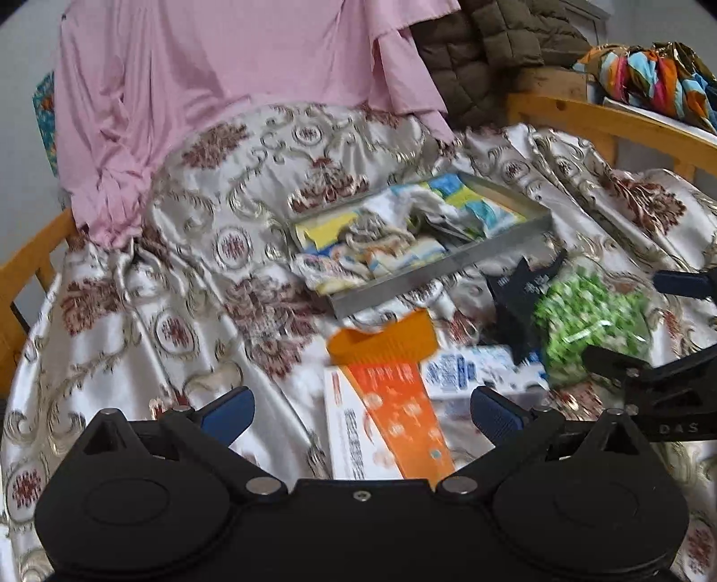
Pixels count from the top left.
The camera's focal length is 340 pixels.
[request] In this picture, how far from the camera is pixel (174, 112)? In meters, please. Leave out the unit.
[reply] 0.725
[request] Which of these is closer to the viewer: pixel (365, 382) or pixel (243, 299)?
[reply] pixel (365, 382)
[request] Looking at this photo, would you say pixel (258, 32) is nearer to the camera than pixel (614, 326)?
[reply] no
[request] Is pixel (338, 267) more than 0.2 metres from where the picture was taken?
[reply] yes
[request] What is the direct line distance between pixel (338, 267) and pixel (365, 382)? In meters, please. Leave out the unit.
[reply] 0.184
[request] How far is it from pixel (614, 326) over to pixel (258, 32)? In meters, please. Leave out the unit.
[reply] 1.065
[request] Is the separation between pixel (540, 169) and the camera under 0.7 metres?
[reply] yes
